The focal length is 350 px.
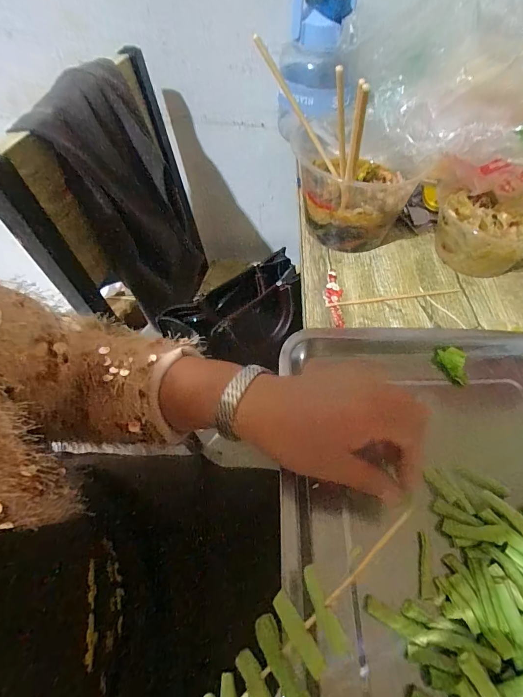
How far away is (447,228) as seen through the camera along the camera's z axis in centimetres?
38.5

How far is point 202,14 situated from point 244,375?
51.4 centimetres

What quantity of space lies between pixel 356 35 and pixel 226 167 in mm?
517

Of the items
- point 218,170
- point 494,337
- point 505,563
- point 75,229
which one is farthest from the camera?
point 218,170

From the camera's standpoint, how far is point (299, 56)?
491 mm

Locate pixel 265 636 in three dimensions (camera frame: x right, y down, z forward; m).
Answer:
(0.004, 0.153, 0.204)

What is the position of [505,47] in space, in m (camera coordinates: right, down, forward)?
(0.199, -0.246, 0.249)

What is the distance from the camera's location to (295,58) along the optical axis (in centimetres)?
49.6

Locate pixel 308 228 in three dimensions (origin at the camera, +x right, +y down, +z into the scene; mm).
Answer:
(66, -165, 459)

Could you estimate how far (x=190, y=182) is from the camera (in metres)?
0.867

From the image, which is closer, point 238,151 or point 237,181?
point 238,151

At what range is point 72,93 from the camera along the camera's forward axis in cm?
43.0

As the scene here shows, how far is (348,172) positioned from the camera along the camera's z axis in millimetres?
329

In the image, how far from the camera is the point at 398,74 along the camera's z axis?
0.345 m

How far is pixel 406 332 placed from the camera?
34.5cm

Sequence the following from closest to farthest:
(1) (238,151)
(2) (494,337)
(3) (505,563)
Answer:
(3) (505,563) → (2) (494,337) → (1) (238,151)

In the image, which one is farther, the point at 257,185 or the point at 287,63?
the point at 257,185

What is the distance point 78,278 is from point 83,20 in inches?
16.42

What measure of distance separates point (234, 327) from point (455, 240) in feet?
1.072

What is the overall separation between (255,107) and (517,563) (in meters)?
0.740

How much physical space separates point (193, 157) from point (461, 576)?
870 millimetres

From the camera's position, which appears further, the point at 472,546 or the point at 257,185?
the point at 257,185

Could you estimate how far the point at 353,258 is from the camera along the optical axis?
0.431 metres
